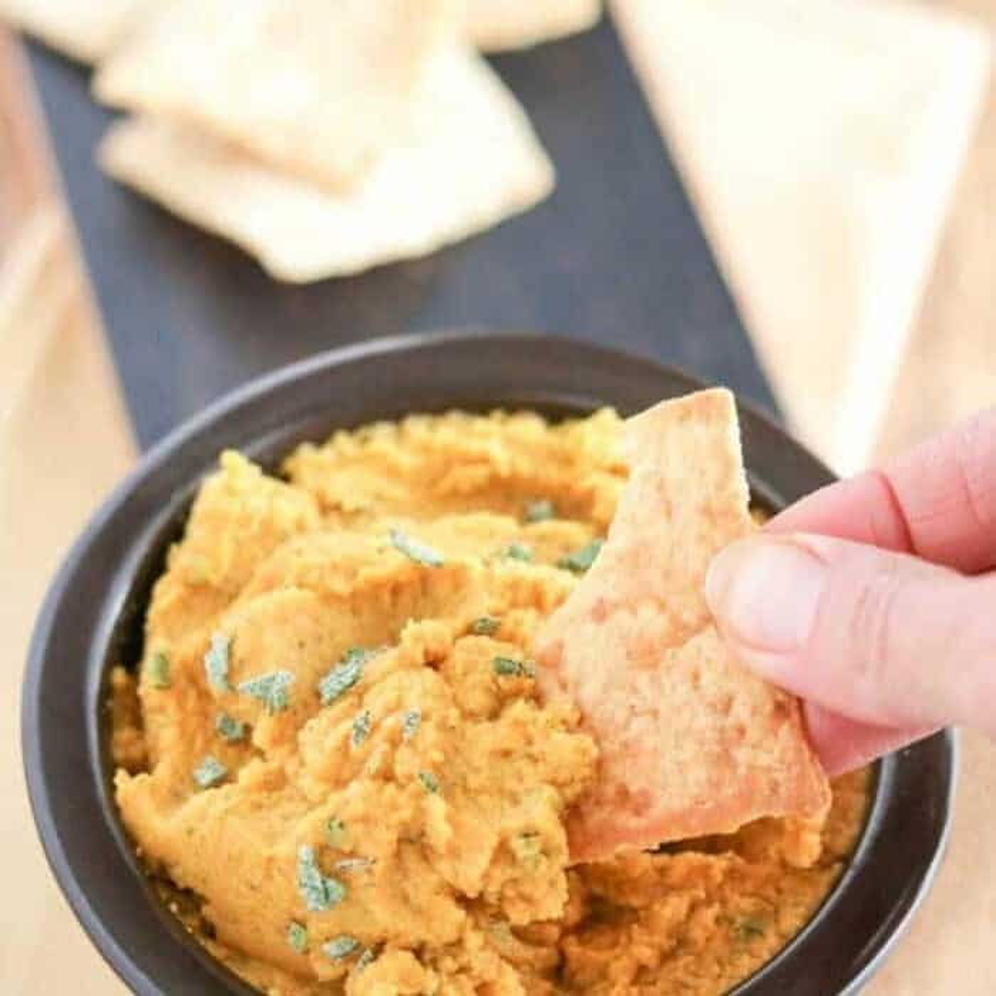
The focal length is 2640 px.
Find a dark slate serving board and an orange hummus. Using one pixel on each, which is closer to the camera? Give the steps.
Dark slate serving board: pixel (485, 279), depth ≈ 47.2 cm
Orange hummus: pixel (420, 736), depth ≈ 31.7 cm
Comparison: 31.7 < 47.2
Answer: orange hummus
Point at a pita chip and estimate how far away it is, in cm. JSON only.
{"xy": [673, 655], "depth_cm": 32.1}
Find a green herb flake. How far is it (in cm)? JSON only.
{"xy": [316, 882], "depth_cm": 31.5}
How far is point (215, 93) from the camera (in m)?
0.476
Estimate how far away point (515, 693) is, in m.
0.326
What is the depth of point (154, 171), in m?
0.478
